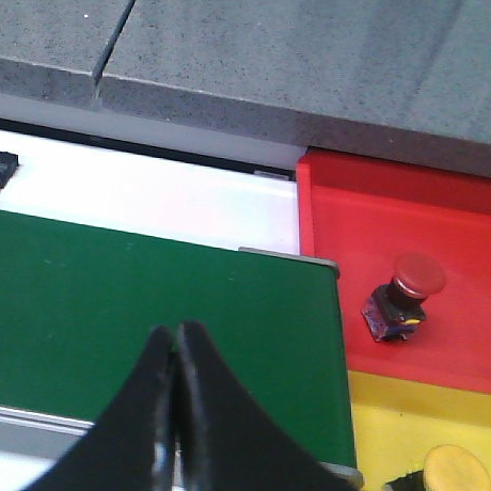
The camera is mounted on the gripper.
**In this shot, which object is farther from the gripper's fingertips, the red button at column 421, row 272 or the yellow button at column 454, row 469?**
the red button

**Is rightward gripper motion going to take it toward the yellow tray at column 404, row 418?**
yes

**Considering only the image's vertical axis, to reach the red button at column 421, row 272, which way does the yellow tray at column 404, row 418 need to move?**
up

